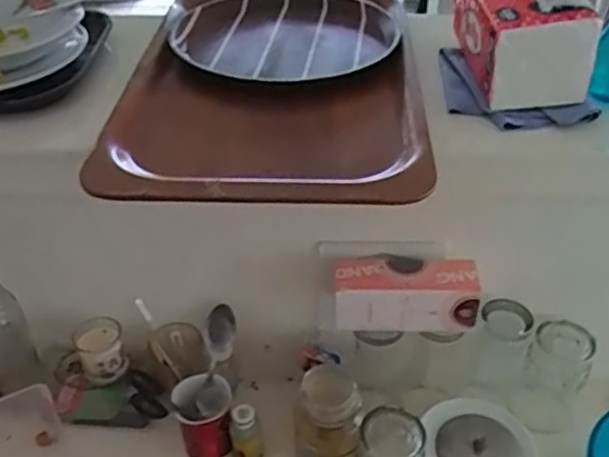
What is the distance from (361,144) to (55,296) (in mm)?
407

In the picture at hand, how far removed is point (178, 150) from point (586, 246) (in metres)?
0.450

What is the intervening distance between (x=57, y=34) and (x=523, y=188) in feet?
1.785

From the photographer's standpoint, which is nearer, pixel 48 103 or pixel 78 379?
pixel 48 103

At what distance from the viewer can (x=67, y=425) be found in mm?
805

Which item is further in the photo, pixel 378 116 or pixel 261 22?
pixel 261 22

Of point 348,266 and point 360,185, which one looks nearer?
point 360,185

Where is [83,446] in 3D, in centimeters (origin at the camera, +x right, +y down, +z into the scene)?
(-27.3, 26.9, 80.4)

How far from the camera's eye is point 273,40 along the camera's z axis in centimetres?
80.3

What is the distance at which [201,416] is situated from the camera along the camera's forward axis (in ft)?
2.376

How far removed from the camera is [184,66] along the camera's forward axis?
2.438ft

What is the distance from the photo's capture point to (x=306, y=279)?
77.4 cm

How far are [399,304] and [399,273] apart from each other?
3.6 cm

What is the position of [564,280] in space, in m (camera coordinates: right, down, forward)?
(0.299, 0.059, 0.739)

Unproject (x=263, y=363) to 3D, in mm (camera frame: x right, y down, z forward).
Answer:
(-54, 178, 854)

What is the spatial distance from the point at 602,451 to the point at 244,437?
0.379 meters

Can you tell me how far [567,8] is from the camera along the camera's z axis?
0.600 metres

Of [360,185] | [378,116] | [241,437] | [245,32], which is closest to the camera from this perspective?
[360,185]

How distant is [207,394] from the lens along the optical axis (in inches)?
27.88

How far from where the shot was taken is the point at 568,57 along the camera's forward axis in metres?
0.619

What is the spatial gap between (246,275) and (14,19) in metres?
0.414

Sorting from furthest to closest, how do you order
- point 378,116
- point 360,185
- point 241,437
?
point 241,437 → point 378,116 → point 360,185

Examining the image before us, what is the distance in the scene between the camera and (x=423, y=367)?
2.716 feet
